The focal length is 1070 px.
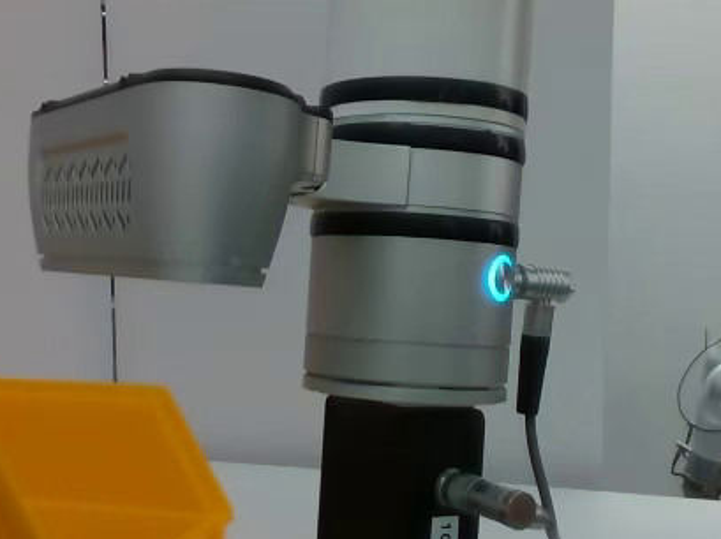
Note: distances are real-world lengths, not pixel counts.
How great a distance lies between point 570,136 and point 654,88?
1878mm

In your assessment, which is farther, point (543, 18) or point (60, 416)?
point (543, 18)

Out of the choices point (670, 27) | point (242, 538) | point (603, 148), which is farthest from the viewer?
point (670, 27)

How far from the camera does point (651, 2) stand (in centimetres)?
254.3

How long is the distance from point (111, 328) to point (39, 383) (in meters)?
0.372

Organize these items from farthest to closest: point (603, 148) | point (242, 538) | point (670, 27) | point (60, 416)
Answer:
point (670, 27) > point (603, 148) > point (242, 538) > point (60, 416)

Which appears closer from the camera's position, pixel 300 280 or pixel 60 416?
pixel 60 416

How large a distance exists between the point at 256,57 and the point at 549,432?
37.0 centimetres

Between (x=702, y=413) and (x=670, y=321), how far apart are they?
2.409ft

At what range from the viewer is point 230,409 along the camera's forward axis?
87.6cm

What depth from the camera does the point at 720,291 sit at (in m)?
2.616

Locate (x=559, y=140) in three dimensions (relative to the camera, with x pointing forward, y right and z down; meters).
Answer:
(0.803, 0.146, -0.095)

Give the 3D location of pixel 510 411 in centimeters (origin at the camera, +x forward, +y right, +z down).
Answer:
(81.8, 11.4, 10.8)

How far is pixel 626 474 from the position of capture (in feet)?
8.899

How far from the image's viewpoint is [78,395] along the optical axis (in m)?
0.522

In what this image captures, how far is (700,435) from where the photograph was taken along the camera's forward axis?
76.15 inches

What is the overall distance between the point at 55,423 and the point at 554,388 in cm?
41.0

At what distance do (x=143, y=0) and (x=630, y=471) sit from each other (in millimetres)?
2145

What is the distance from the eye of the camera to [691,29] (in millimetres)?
2544

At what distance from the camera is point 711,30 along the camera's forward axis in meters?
2.540

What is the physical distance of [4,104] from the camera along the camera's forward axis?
0.765 meters

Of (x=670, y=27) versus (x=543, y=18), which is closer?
(x=543, y=18)

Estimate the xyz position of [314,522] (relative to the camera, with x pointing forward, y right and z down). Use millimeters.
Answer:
(702, -30, 168)
